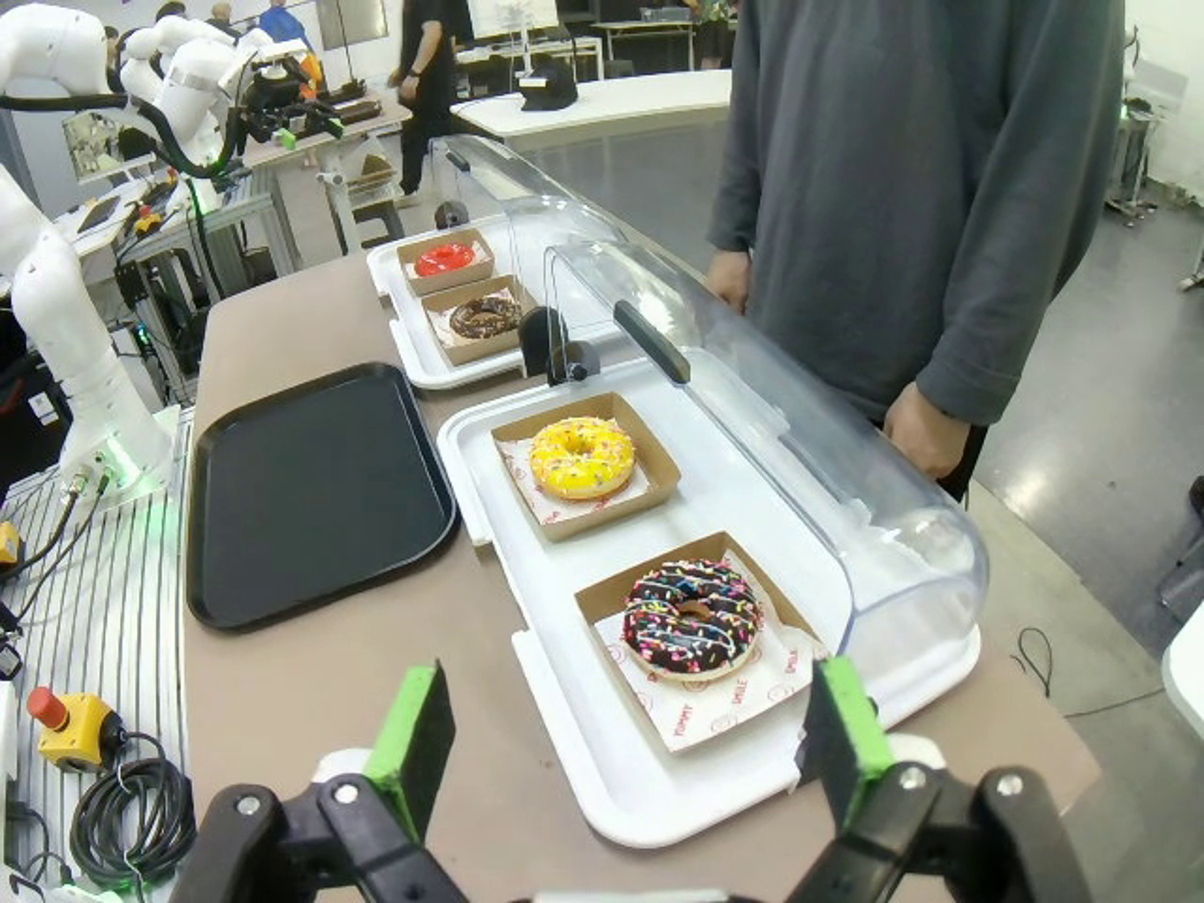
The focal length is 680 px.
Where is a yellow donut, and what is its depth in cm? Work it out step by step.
Location: (584, 459)
Opposite edges: (531, 459), (633, 459)
Apparent span = 633 - 531 = 102 px
True span ≈ 8.9 cm
Distance from the camera = focal length * true span / apparent span = 680 * 8.9 / 102 = 59.3 cm
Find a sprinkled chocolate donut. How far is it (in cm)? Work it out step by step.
Location: (691, 619)
Opposite edges: (625, 619), (760, 619)
Apparent span = 760 - 625 = 135 px
True span ≈ 9.2 cm
Distance from the camera = focal length * true span / apparent span = 680 * 9.2 / 135 = 46.3 cm
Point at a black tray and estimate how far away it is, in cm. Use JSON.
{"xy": [324, 497], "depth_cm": 62.4}
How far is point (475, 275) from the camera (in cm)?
91.1
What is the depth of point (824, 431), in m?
0.39
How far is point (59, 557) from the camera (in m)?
0.76
